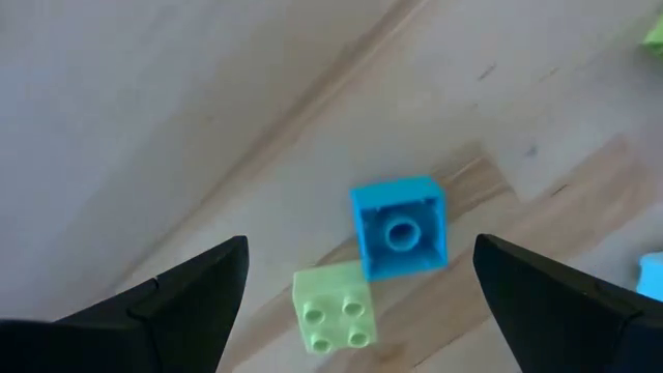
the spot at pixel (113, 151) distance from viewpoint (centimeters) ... 12.9
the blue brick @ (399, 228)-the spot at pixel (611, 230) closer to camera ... blue brick @ (399, 228)
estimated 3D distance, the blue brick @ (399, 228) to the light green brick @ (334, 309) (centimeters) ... 4.4
